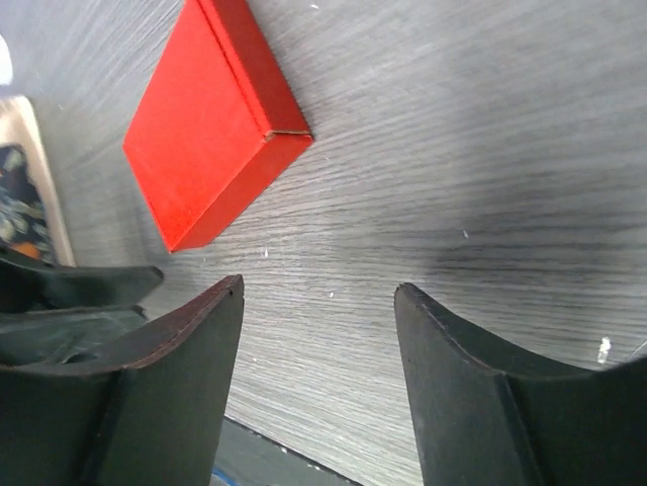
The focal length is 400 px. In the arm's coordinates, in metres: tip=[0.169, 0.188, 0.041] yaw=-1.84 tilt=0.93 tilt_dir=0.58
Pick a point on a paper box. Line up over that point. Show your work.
Paper box: pixel (210, 126)
Where the gripper would land: (366, 270)
Gap right in the picture ≈ -0.070 m
Gap up in the picture ≈ 0.058 m
Picture right, in the arm's axes = (cos(yaw), sin(yaw)) = (cos(-1.84), sin(-1.84)) = (-0.266, -0.964)
Picture up, in the arm's axes = (-sin(yaw), cos(yaw)) = (0.964, -0.266)
Move = gap right · picture right + gap up · picture up = -0.070 · (-0.266, -0.964) + 0.058 · (0.964, -0.266) = (0.075, 0.052) m
Goal = tip + move = (0.169, 0.188) + (0.075, 0.052) = (0.244, 0.240) m
Length of the move = √(0.075² + 0.052²) = 0.091 m
Lined up before moving (within 0.02 m)? 0.091 ≥ 0.02, so no
